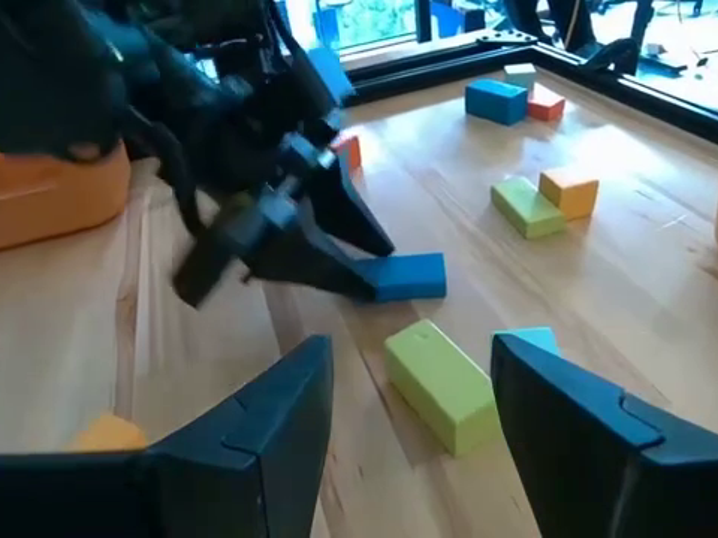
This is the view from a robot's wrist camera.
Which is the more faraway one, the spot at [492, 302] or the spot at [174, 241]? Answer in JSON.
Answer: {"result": "spot at [174, 241]"}
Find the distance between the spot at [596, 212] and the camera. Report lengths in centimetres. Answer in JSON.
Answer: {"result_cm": 36.0}
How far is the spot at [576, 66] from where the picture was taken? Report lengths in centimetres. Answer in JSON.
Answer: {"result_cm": 55.5}
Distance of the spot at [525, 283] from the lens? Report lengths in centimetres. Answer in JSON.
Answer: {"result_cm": 31.1}
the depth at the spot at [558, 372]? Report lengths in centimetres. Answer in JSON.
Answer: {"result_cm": 8.2}
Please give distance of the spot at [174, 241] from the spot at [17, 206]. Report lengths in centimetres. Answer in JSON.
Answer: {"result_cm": 12.8}
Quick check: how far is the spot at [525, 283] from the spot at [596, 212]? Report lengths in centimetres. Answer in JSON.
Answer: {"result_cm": 10.0}
